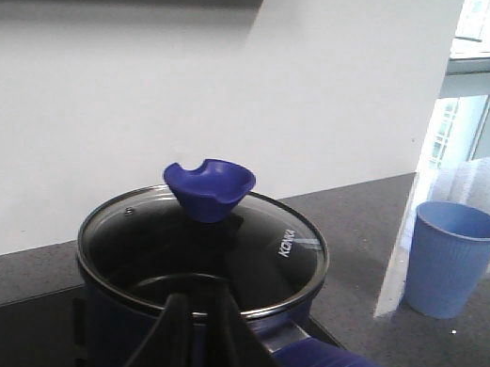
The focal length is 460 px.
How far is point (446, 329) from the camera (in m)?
0.441
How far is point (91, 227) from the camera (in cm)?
32.5
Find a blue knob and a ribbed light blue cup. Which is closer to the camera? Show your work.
Blue knob: pixel (217, 182), depth ≈ 31.5 cm
Ribbed light blue cup: pixel (456, 235), depth ≈ 44.0 cm
Depths: 31.5 < 44.0
Closer to the camera: blue knob
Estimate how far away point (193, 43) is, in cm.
55.3
